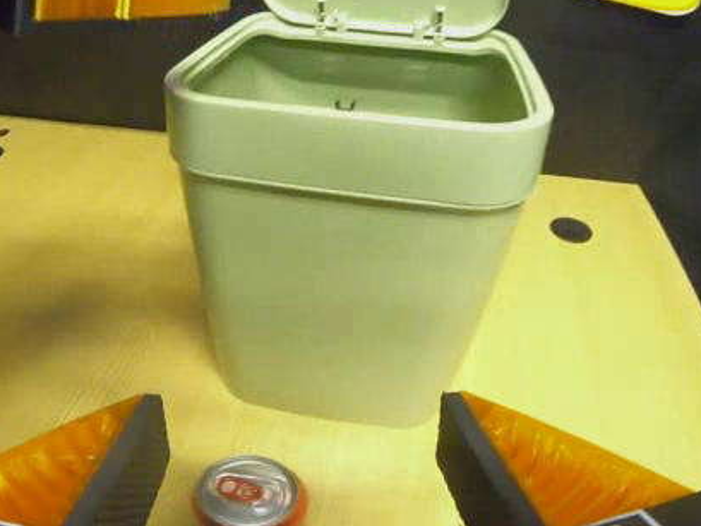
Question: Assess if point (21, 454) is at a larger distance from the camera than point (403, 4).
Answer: no

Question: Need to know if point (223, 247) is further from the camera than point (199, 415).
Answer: no

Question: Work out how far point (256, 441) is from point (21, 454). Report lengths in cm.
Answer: 29.3

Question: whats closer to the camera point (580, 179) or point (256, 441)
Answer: point (256, 441)

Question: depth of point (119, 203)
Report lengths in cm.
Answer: 60.6

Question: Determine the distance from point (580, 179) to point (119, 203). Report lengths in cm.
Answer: 59.5

